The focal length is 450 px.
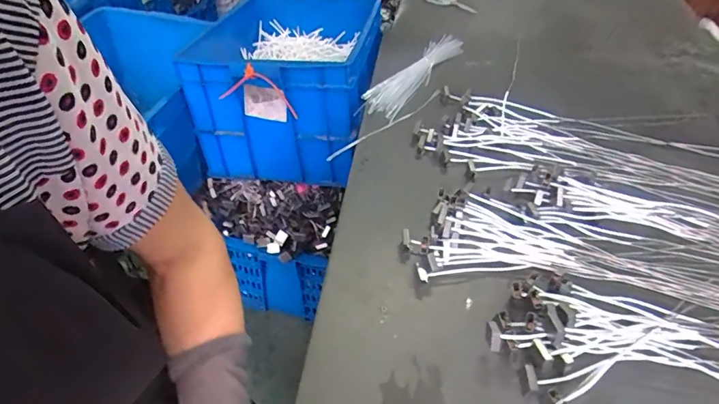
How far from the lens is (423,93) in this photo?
1.092m

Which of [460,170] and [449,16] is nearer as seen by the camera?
[460,170]

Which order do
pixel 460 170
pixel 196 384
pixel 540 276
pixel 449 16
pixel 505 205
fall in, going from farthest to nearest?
pixel 449 16, pixel 460 170, pixel 505 205, pixel 540 276, pixel 196 384

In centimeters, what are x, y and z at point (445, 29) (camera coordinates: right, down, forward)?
(27.2, -54.7, 143.6)

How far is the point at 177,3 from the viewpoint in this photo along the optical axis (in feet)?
7.356

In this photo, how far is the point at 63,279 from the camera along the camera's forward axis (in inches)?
9.55

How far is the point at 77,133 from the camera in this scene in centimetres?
26.0

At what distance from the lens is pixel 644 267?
706mm

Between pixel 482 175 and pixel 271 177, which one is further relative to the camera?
pixel 271 177

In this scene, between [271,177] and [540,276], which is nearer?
[540,276]

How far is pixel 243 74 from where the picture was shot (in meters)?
0.982

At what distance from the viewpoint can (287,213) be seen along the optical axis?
47.85 inches

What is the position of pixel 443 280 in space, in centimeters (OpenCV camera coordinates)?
(12.8, 12.0, 68.8)

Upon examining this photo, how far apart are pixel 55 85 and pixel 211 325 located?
9.51 inches

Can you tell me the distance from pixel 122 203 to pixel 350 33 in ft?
4.065

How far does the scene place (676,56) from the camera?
4.165 feet

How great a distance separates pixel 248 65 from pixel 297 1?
609 mm

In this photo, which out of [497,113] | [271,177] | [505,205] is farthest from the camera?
[271,177]

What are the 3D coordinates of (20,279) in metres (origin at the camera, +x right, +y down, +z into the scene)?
(-0.163, 0.037, 0.218)

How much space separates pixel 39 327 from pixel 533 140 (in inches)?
34.84

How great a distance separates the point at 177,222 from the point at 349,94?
0.676m

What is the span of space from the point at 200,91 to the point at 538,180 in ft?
2.525

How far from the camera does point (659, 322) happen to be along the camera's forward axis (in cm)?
61.2
